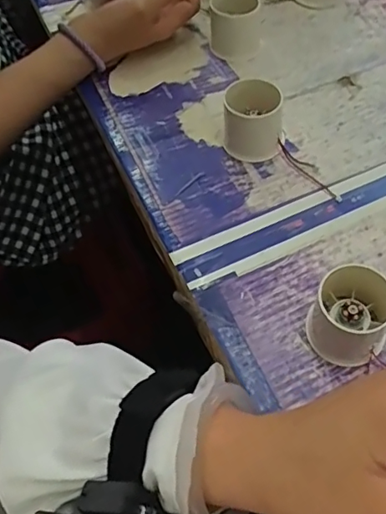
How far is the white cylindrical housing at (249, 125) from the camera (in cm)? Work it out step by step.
Edge pixels: (253, 78), (253, 162)
Actual size ≈ 7.4 cm
Size in pixels = 162 − 78 = 84 px
Focal length ≈ 520 px
Distance from the camera = focal length × actual size / size in pixels = 520 × 7.4 / 84 = 45.8 cm
